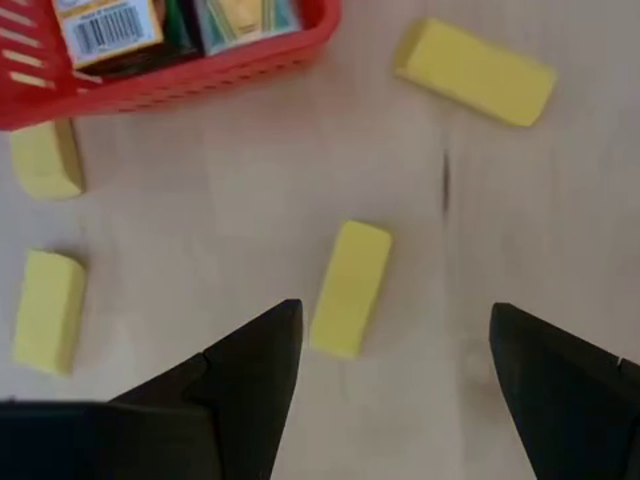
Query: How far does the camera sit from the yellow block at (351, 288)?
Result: 6.9 inches
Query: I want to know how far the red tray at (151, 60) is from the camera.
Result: 6.8 inches
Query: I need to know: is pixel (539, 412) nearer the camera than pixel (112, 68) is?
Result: yep
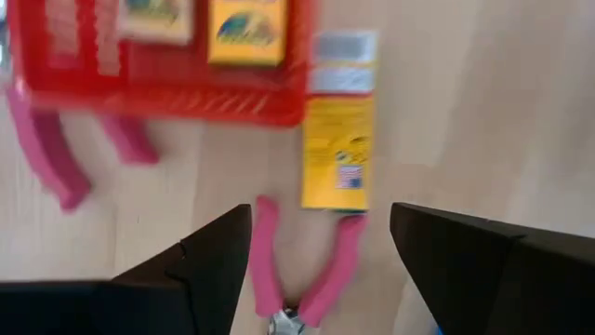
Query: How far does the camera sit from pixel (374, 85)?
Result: 6.6 inches
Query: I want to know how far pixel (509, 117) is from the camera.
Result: 6.7 inches
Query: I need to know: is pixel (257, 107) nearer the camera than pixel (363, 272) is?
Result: yep
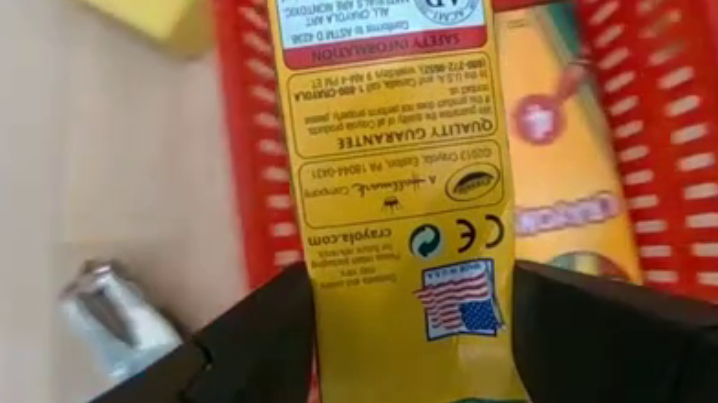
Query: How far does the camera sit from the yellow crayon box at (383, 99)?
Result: 3.8 inches
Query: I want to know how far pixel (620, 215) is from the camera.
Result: 6.6 inches
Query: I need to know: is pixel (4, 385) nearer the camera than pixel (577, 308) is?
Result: nope
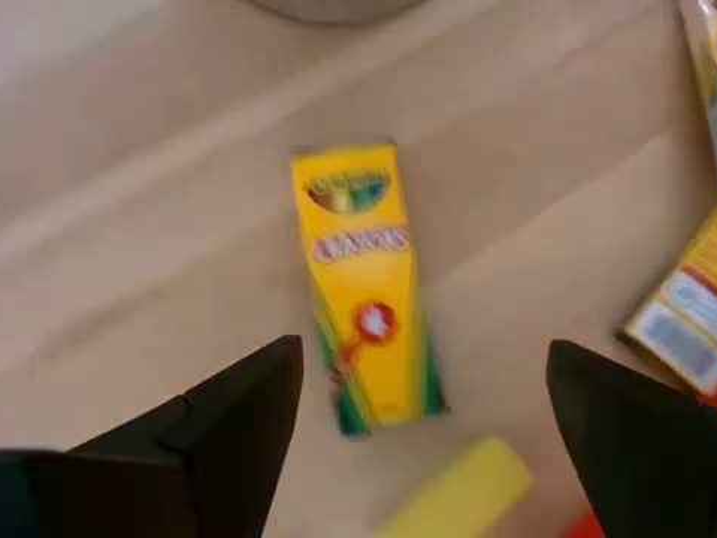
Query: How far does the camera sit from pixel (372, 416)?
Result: 6.4 inches
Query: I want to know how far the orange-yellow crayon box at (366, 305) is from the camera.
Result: 6.6 inches
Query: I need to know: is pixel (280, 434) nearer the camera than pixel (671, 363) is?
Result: yep
